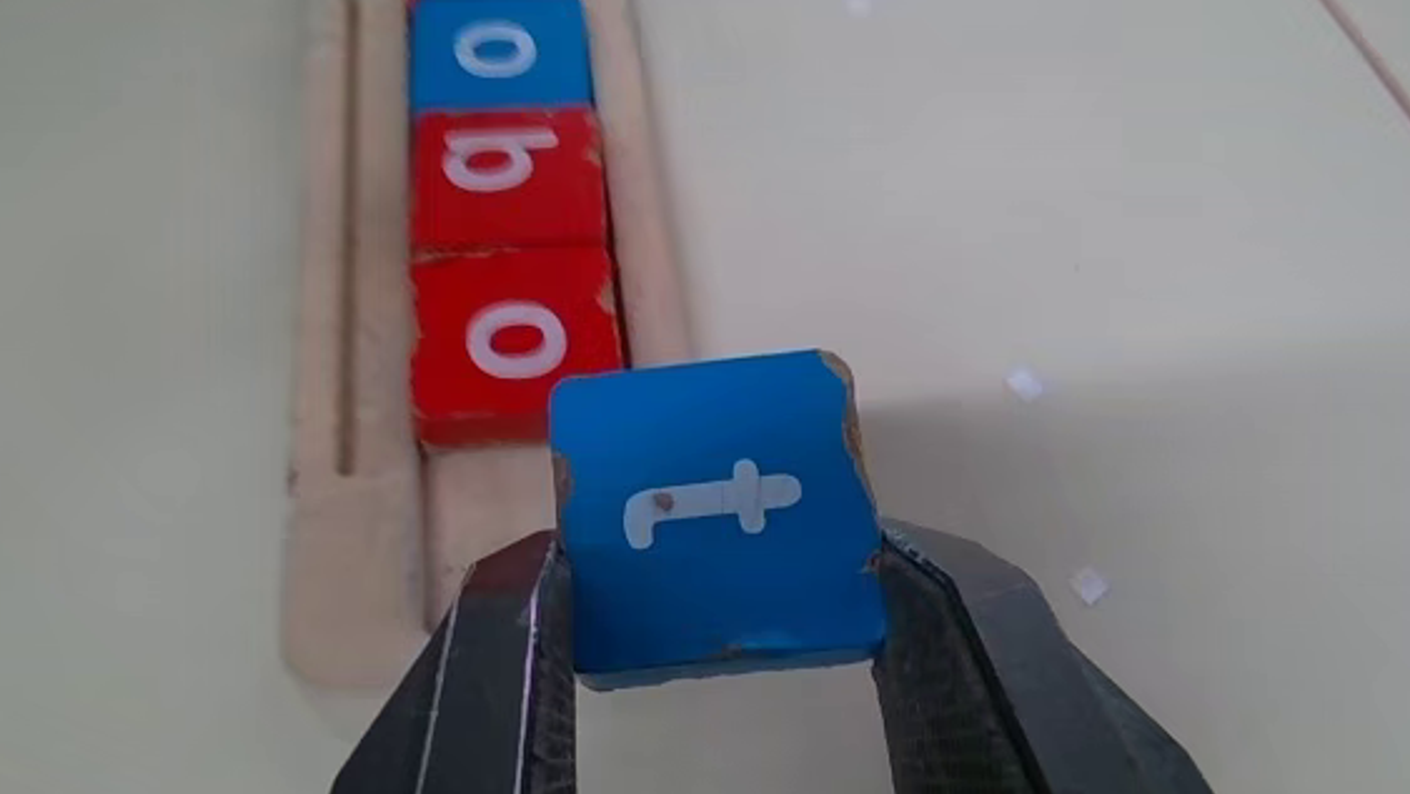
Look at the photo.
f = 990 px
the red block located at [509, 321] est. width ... 3.1 cm.
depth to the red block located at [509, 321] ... 15.1 cm.
